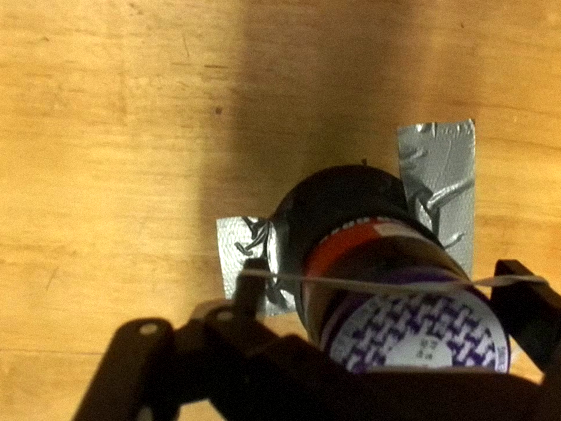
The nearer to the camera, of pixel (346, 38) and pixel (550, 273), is pixel (346, 38).
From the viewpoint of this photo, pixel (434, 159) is 26.2 centimeters away.
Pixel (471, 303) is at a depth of 14.7 centimeters.
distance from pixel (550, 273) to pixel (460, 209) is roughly 8.3 centimeters
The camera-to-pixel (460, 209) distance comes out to 27.1 centimeters.
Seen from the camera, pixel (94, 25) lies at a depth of 24.1 centimeters.
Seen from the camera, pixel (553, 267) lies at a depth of 28.4 centimeters.
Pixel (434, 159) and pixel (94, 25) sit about 21.0 centimeters from each other.
